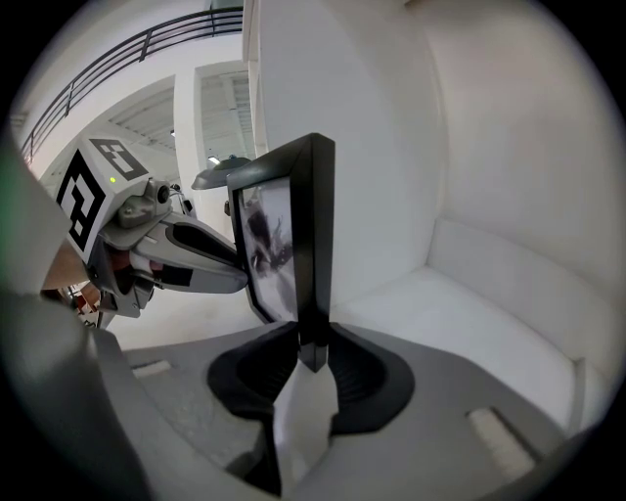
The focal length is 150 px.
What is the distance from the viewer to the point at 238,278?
0.129 meters

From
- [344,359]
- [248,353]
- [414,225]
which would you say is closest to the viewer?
[248,353]

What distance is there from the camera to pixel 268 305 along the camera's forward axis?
132 mm

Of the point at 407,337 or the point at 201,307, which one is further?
the point at 201,307

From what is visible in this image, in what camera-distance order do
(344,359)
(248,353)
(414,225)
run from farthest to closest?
(414,225)
(344,359)
(248,353)

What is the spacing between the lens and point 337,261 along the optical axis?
0.477ft

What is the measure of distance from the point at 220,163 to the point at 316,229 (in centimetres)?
81.5

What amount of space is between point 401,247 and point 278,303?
0.164 meters

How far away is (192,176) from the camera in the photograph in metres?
1.045

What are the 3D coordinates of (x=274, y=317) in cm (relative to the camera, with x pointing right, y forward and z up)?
(-3.8, 13.1, -6.5)

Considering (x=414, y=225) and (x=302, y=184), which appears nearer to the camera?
(x=302, y=184)

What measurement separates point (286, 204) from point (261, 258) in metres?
0.055

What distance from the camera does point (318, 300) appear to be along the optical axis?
8.9 cm

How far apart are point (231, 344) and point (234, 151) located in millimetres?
4525

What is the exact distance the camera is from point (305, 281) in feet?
0.286

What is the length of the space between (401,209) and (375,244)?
0.172 ft

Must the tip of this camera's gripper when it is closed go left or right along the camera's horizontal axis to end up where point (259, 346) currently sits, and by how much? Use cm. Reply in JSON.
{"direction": "left", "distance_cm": 2.1}

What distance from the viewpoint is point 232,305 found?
0.611 ft

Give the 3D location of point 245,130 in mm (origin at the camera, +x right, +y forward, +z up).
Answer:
(-1528, 2615, 2675)

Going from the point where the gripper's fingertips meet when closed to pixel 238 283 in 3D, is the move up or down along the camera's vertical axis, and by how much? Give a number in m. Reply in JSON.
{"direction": "up", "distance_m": 0.021}

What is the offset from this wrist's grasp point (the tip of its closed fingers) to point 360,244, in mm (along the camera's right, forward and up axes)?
(55, 42, 59)

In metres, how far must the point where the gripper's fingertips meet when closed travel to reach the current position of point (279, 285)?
0.033

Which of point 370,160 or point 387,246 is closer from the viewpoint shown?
point 370,160

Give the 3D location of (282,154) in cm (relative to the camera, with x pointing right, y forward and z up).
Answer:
(-1.9, 7.8, 5.7)

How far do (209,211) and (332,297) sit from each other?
76.3cm

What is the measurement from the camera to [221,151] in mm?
2951

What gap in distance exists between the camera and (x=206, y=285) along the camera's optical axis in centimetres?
11.1
